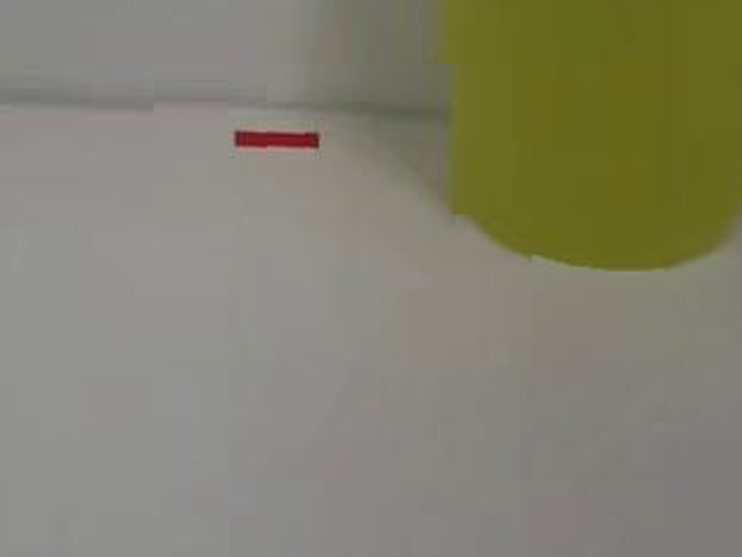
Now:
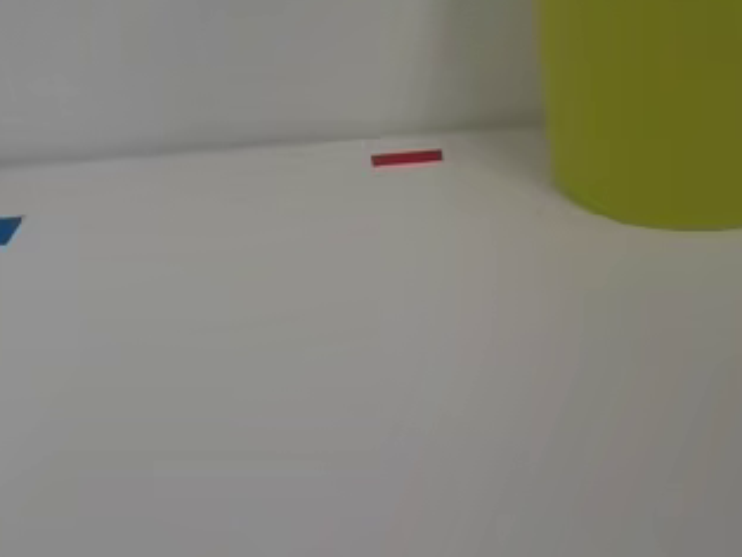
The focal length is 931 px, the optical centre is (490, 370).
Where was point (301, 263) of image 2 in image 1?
[131, 266]
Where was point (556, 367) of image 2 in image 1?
[424, 439]
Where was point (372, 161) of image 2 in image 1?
[235, 139]
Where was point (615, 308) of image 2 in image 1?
[502, 363]
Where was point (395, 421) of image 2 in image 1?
[217, 502]
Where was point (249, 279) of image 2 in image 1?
[62, 282]
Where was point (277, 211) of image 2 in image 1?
[113, 192]
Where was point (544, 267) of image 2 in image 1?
[424, 301]
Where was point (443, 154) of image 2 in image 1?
[319, 141]
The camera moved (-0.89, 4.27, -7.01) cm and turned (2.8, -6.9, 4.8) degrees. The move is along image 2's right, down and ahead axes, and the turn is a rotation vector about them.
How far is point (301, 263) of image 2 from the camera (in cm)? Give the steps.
Same point in image 1: (131, 266)
Lens distortion: small
With the camera's turn undone = (131, 266) rotated by (-2.8, 6.9, -4.8) degrees = (250, 339)
Shift in y = 339 - 263 = 76 px
Pixels from centre = 339 - 370 = -31 px
Depth = (focal length × move down - pixels from centre × move ahead) / shift = (931 × 4.27 - (-31) × (-7.01)) / 76 = (3975.37 - 217.31) / 76 = 3758.06 / 76 = 49.4 cm
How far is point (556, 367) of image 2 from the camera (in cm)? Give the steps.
Same point in image 1: (424, 439)
Lens distortion: small
With the camera's turn undone = (424, 439) rotated by (-2.8, 6.9, -4.8) degrees = (544, 485)
Shift in y = 485 - 367 = 118 px
Pixels from centre = 485 - 370 = 115 px
Depth = (focal length × move down - pixels from centre × move ahead) / shift = (931 × 4.27 - 115 × (-7.01)) / 118 = (3975.37 - (-806.15)) / 118 = 4781.52 / 118 = 40.5 cm
